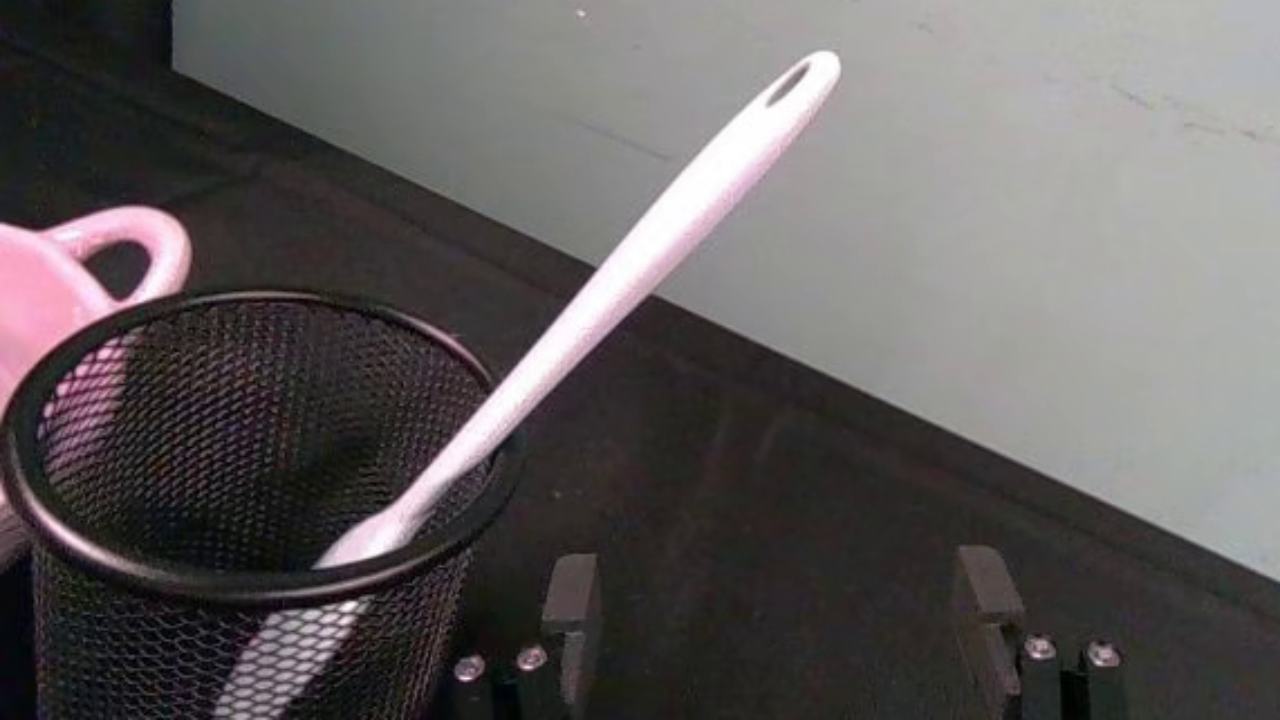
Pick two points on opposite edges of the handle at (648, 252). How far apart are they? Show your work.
True size ≈ 12.4 cm
Endpoints: (400, 516), (835, 54)
Apparent size = √((835 - 400)² + (516 - 54)²) = 635 px
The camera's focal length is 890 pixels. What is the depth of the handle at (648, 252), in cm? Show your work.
Depth = focal length · true size / apparent size = 890 · 12.4 / 635 = 17.4 cm
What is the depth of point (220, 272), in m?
0.367
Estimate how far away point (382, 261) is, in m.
0.404
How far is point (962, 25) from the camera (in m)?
0.651
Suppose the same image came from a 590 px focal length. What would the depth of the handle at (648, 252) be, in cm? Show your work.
Depth = focal length · true size / apparent size = 590 · 12.4 / 635 = 11.5 cm
